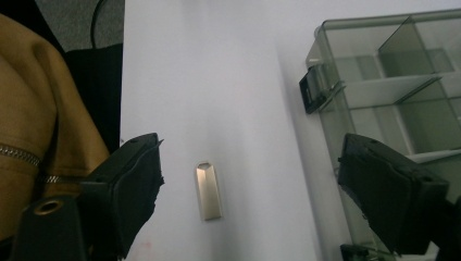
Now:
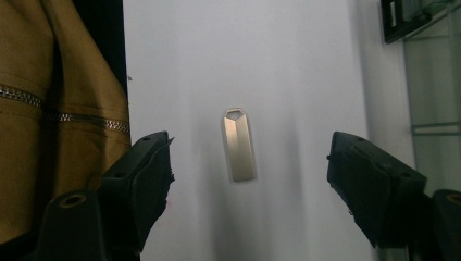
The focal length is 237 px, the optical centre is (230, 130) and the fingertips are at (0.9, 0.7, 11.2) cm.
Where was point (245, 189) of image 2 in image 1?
[214, 227]
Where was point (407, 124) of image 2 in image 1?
[331, 169]
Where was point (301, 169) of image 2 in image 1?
[258, 207]
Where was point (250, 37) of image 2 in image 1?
[215, 110]
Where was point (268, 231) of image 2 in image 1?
out of view
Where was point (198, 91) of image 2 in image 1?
[176, 149]
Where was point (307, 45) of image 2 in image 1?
[255, 115]
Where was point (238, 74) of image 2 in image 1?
[207, 136]
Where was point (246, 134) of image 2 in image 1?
[213, 181]
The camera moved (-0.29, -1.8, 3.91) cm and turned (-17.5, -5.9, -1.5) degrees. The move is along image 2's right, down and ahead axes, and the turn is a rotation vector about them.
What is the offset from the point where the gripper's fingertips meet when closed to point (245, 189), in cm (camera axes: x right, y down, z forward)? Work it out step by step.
In image 1: (214, 227)
Lens distortion: small
With the camera's turn undone = (214, 227) rotated by (17.5, 5.9, 1.5) degrees = (237, 149)
Disparity in y = 149 - 189 = -40 px
Pixels from centre = 149 - 130 = 19 px
Depth = (focal length * move down - pixels from centre * move ahead) / disparity = (237 * (-1.8) - 19 * 3.91) / (-40) = (-426.6 - 74.29) / (-40) = -500.89 / (-40) = 12.5 cm
Right of the camera = (x - centre x) * depth / focal length = (245 - 230) * 12.5 / 237 = 0.8 cm
Down from the camera = (y - centre y) * depth / focal length = (189 - 130) * 12.5 / 237 = 3.1 cm
Offset = (right, down, depth) - fingertips = (0.8, 3.1, 12.5) - (0.9, 0.7, 11.2) = (-0.1, 2.4, 1.3) cm
Is that point where the fingertips would close? no
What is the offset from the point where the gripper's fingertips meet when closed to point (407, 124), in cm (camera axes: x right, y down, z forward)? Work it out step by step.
In image 1: (331, 169)
Lens distortion: small
With the camera's turn undone = (331, 169) rotated by (17.5, 5.9, 1.5) degrees = (361, 99)
Disparity in x = 361 - 407 = -46 px
Pixels from centre = 361 - 230 = 131 px
Depth = (focal length * move right - pixels from centre * move ahead) / disparity = (237 * (-0.29) - 131 * 3.91) / (-46) = (-68.73 - 512.21) / (-46) = -580.94 / (-46) = 12.6 cm
Right of the camera = (x - centre x) * depth / focal length = (407 - 230) * 12.6 / 237 = 9.4 cm
Down from the camera = (y - centre y) * depth / focal length = (124 - 130) * 12.6 / 237 = -0.3 cm
Offset = (right, down, depth) - fingertips = (9.4, -0.3, 12.6) - (0.9, 0.7, 11.2) = (8.5, -1.0, 1.4) cm
Is that point where the fingertips would close? no
